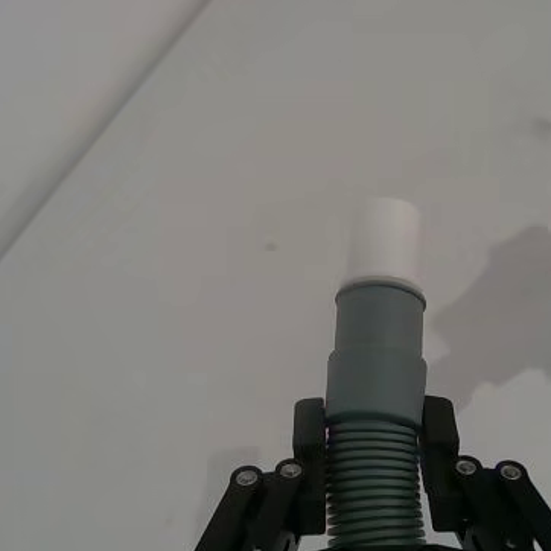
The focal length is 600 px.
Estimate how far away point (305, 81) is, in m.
0.443
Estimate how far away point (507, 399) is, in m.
0.300
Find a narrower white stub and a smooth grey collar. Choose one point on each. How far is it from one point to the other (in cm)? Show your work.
Narrower white stub: at (391, 239), depth ≈ 17.2 cm
Smooth grey collar: at (379, 341), depth ≈ 15.7 cm
Gap across the image ≈ 3.0 cm
Depth gap = 17.2 − 15.7 = 1.5 cm
Total distance = √(gap across the image² + depth gap²) = √(3.0² + 1.5²) = 3.4 cm
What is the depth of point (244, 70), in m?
0.459
